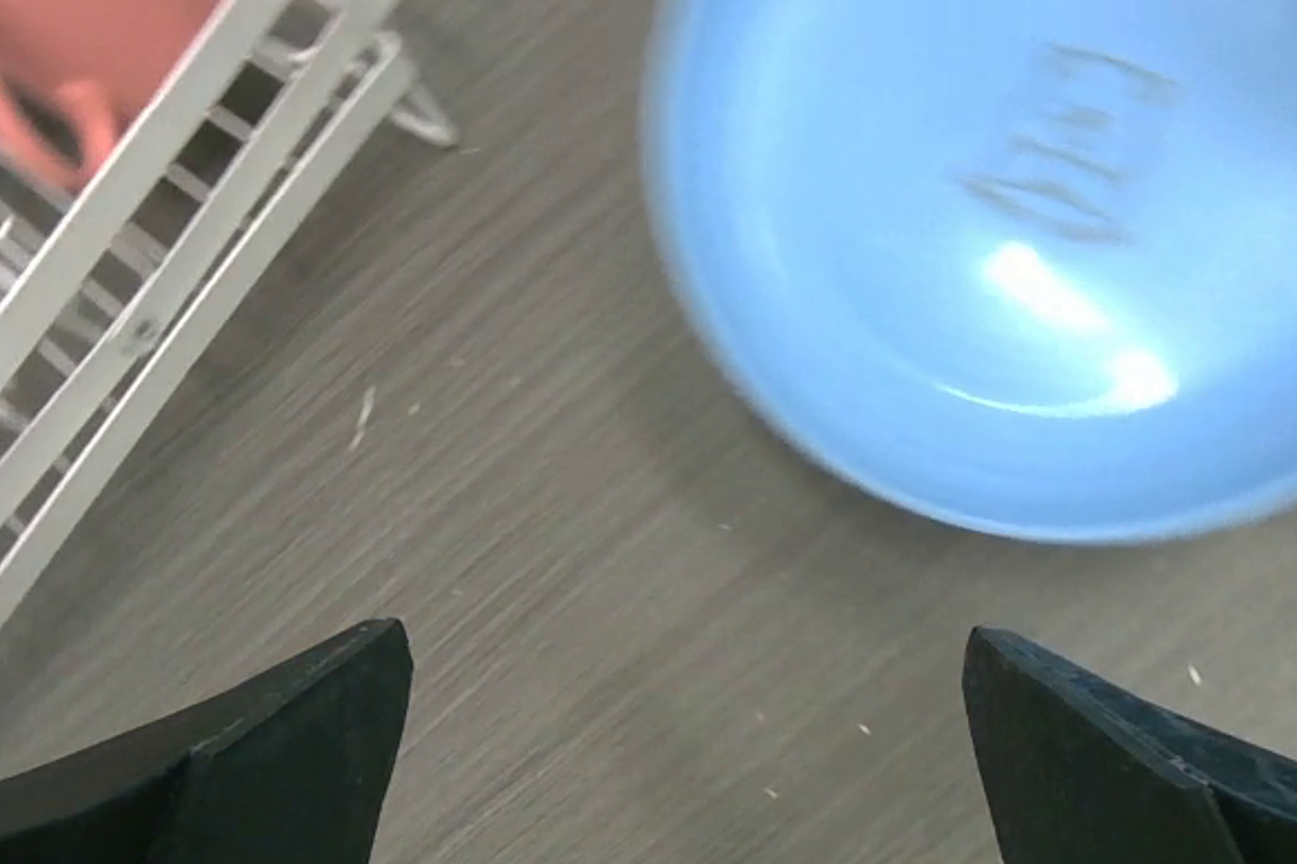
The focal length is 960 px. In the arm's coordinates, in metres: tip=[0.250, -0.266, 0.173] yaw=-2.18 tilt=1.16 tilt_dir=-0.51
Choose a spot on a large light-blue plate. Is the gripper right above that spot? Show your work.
Large light-blue plate: pixel (1113, 254)
Spot straight below the gripper: (800, 731)
Gap right in the image ≈ 0.089 m
Gap up in the image ≈ 0.105 m
Image right, in the arm's axes = (cos(yaw), sin(yaw)) = (cos(-2.18), sin(-2.18)) = (-0.572, -0.820)
Image up, in the arm's axes = (-sin(yaw), cos(yaw)) = (0.820, -0.572)
Move = gap right × image right + gap up × image up = 0.089 × (-0.572, -0.820) + 0.105 × (0.820, -0.572) = (0.035, -0.133) m
New position = tip + move = (0.250, -0.266) + (0.035, -0.133) = (0.285, -0.399) m
Length of the move = √(0.035² + (-0.133)²) = 0.138 m
Lined up (within 0.02 m)? 0.138 ≥ 0.02, so no
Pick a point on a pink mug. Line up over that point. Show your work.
Pink mug: pixel (87, 54)
Spot straight below the gripper: (800, 731)
Gap right in the image ≈ -0.221 m
Gap up in the image ≈ 0.219 m
Image right, in the arm's axes = (cos(yaw), sin(yaw)) = (cos(-2.18), sin(-2.18)) = (-0.572, -0.820)
Image up, in the arm's axes = (-sin(yaw), cos(yaw)) = (0.820, -0.572)
Move = gap right × image right + gap up × image up = -0.221 × (-0.572, -0.820) + 0.219 × (0.820, -0.572) = (0.306, 0.056) m
New position = tip + move = (0.250, -0.266) + (0.306, 0.056) = (0.556, -0.210) m
Length of the move = √(0.306² + 0.056²) = 0.311 m
Lined up before moving (within 0.02 m)? 0.311 ≥ 0.02, so no
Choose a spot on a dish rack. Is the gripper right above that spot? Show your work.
Dish rack: pixel (23, 312)
Spot straight below the gripper: (800, 731)
Gap right in the image ≈ -0.205 m
Gap up in the image ≈ 0.112 m
Image right, in the arm's axes = (cos(yaw), sin(yaw)) = (cos(-2.18), sin(-2.18)) = (-0.572, -0.820)
Image up, in the arm's axes = (-sin(yaw), cos(yaw)) = (0.820, -0.572)
Move = gap right × image right + gap up × image up = -0.205 × (-0.572, -0.820) + 0.112 × (0.820, -0.572) = (0.209, 0.104) m
New position = tip + move = (0.250, -0.266) + (0.209, 0.104) = (0.459, -0.162) m
Length of the move = √(0.209² + 0.104²) = 0.233 m
Lined up (within 0.02 m)? 0.233 ≥ 0.02, so no
